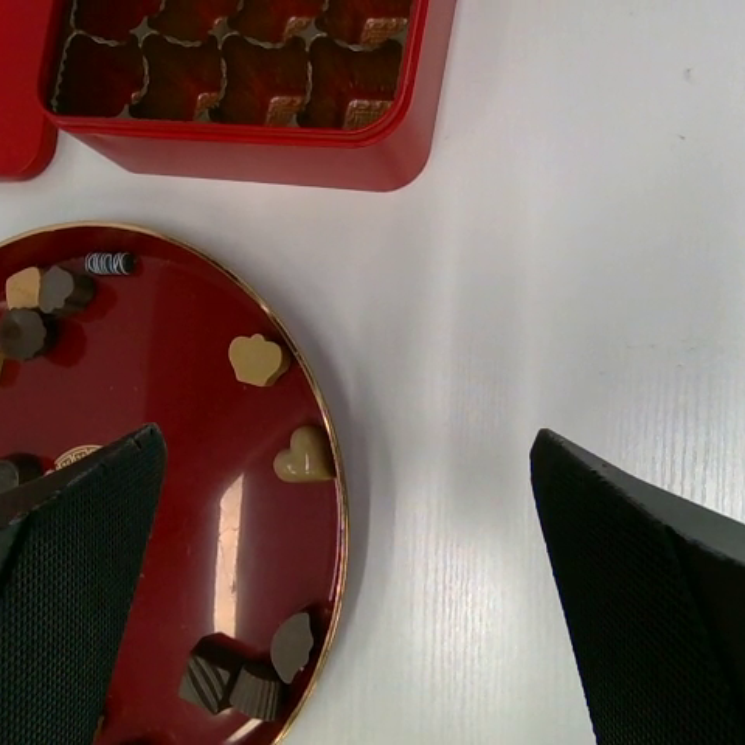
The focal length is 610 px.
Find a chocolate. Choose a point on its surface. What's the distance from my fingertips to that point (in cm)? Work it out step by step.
Where the fingertips would meet: pixel (344, 445), depth: about 14.9 cm
Chocolate: pixel (28, 334), depth: about 32.3 cm
Ahead = object depth - fingertip depth = 32.3 - 14.9 = 17.4 cm
Right of the fingertips: about -17.2 cm
Down from the fingertips: about -3.8 cm
Straight-line distance = sqrt(ahead^2 + right^2 + down^2) = sqrt(17.4^2 + (-17.2)^2 + (-3.8)^2) = 24.8 cm
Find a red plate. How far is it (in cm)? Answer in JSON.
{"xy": [249, 547], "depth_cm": 29.8}
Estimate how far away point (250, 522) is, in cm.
29.9
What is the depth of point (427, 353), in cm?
28.6
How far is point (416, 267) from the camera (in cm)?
29.0
